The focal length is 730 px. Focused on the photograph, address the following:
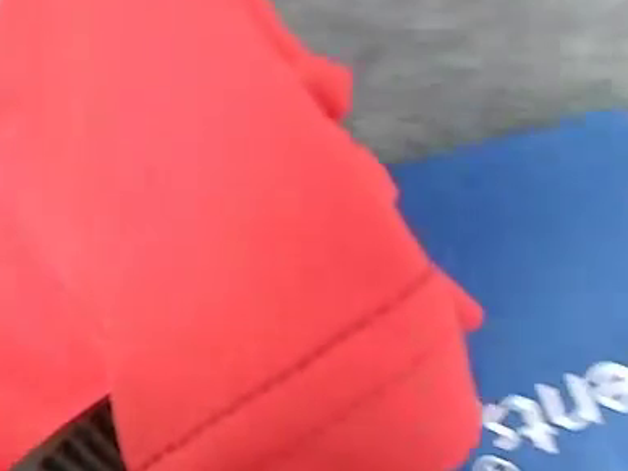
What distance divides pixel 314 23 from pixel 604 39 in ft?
0.313

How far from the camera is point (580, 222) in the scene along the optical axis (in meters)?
0.218

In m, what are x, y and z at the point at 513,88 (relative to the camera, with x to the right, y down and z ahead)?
(0.065, -0.048, 0.247)

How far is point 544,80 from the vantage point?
24.8cm

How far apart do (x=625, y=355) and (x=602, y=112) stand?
0.270 ft

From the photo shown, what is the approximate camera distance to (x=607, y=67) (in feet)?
0.822

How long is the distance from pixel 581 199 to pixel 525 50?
58 millimetres

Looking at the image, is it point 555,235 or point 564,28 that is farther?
point 564,28

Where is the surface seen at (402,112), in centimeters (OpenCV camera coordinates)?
(2.9, -4.0, 24.3)

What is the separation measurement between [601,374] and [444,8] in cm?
12.4

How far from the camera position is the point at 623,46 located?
251mm

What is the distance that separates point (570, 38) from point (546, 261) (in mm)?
80

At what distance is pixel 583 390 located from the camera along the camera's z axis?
218 mm

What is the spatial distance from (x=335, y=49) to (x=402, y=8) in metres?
0.025

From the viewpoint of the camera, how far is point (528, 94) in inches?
9.75

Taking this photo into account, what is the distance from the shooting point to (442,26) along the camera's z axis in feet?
0.799

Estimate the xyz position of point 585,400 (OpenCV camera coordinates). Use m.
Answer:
(0.079, 0.049, 0.219)

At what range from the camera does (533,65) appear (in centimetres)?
24.8

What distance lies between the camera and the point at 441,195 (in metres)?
0.216
